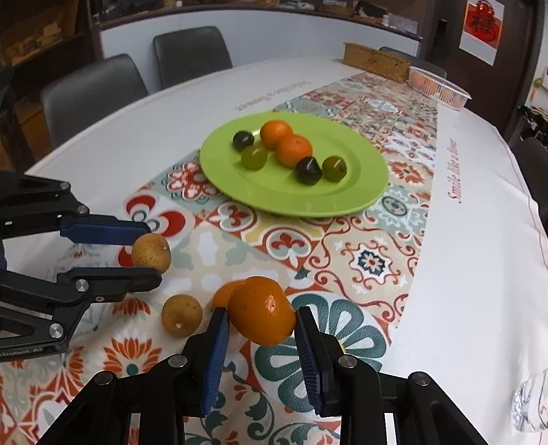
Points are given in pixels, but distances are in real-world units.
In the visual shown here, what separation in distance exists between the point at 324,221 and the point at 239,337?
5.23 inches

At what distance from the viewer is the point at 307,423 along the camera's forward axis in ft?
0.393

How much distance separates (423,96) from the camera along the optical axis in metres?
0.687

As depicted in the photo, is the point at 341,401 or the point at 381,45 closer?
the point at 341,401

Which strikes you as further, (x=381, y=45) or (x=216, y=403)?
(x=381, y=45)

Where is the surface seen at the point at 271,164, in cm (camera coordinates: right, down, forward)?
(-0.2, -6.7, 28.7)

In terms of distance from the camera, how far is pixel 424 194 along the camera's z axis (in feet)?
0.934

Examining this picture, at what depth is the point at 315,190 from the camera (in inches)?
10.21

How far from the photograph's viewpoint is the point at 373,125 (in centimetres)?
41.3

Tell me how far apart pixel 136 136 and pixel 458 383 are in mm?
506

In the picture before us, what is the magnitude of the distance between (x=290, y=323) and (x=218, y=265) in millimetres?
104

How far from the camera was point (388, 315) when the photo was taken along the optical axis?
174mm

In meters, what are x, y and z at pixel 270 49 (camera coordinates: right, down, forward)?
(-0.010, -1.155, 1.396)

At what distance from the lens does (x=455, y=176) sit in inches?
13.10

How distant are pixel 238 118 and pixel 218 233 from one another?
0.195m

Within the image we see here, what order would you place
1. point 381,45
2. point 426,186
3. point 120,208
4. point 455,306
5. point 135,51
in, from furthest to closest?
point 381,45 > point 135,51 > point 426,186 > point 120,208 > point 455,306

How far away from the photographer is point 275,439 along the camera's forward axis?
0.112m
